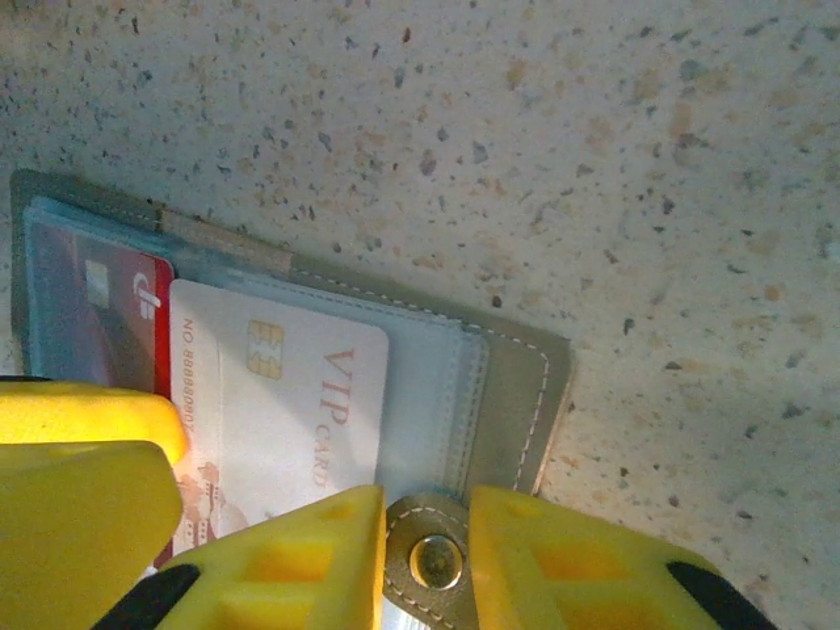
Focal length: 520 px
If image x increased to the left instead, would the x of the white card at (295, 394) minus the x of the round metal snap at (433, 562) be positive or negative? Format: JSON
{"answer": "positive"}
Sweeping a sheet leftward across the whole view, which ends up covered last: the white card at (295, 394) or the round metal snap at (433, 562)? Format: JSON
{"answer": "the white card"}
